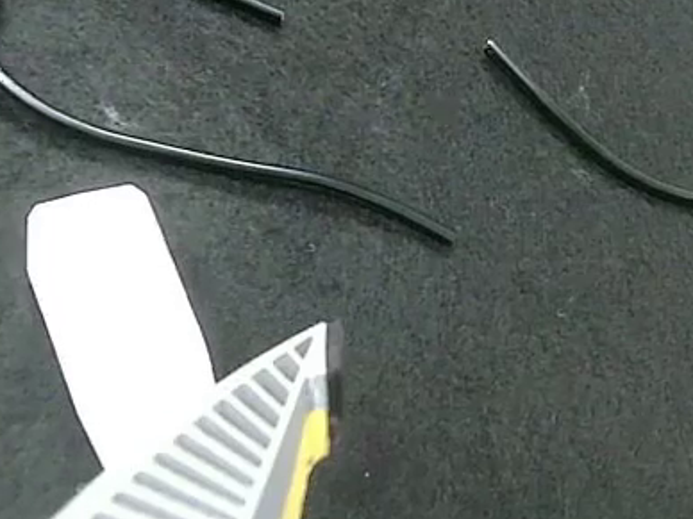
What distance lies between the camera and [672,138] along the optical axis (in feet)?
0.82

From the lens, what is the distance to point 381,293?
0.19m

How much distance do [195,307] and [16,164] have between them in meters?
0.05

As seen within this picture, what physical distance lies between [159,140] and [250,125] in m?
0.02

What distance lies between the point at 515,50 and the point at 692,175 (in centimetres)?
6.8

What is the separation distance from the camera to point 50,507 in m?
0.15

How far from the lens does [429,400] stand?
188mm

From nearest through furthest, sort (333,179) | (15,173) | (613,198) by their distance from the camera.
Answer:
(15,173) < (333,179) < (613,198)

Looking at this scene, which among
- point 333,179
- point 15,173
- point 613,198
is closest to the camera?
point 15,173

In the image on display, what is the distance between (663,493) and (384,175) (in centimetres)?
10.4

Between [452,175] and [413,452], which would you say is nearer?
[413,452]

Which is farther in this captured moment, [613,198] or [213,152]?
[613,198]

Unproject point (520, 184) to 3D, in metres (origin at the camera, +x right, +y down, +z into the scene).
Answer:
(0.048, -0.021, 0.222)

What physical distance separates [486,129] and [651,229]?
57 mm

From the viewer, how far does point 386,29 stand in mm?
227

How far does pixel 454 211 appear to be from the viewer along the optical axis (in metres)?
0.21

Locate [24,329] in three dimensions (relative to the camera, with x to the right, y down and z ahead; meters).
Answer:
(-0.063, 0.014, 0.164)

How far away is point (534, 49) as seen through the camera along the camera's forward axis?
0.802 feet

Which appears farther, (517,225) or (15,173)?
(517,225)

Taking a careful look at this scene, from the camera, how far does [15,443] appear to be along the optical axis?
0.16 meters

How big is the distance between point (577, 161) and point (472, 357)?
0.07m

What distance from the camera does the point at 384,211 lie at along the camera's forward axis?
20.3cm

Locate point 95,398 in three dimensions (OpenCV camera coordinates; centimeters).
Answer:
(-4.5, 2.5, 15.1)
